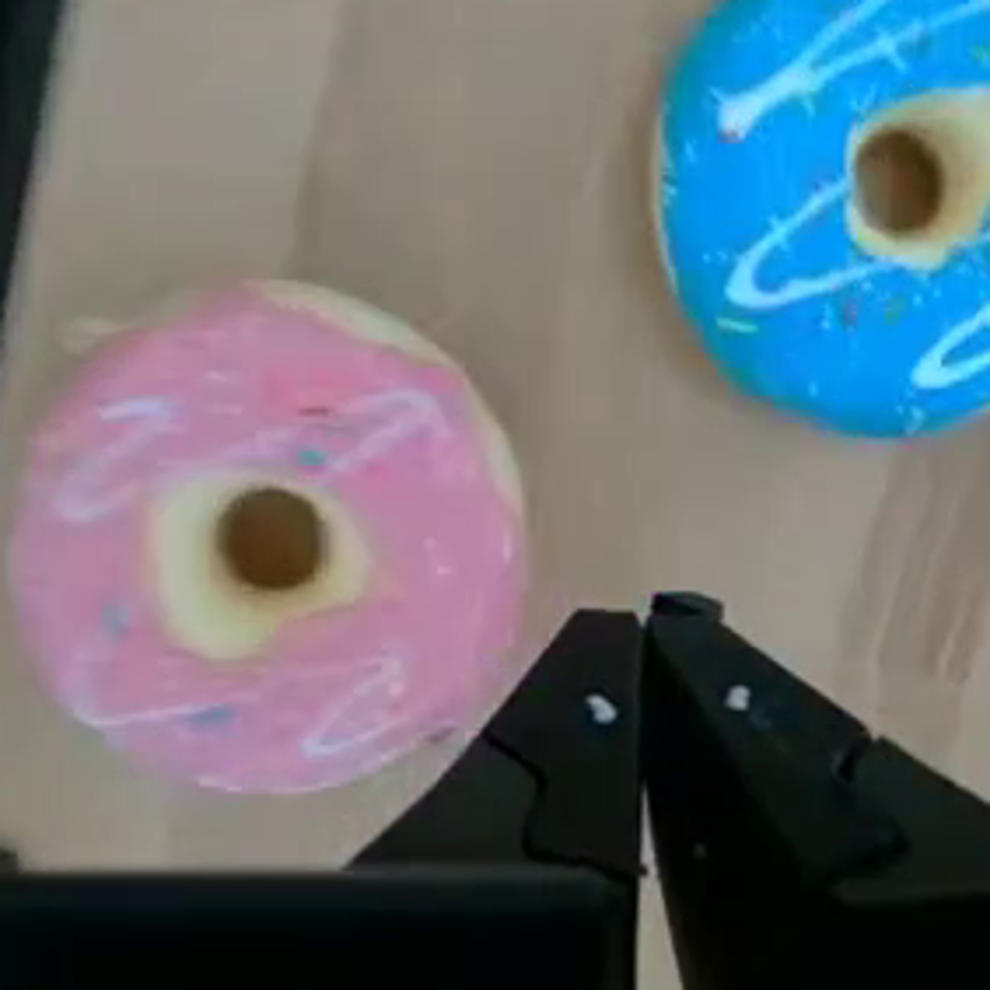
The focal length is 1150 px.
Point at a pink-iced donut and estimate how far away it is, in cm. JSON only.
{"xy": [271, 540], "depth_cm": 18.9}
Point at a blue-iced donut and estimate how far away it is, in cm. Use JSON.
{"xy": [907, 169], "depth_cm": 18.4}
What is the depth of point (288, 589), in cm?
18.6
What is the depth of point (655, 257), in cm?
19.6
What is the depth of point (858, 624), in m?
0.209
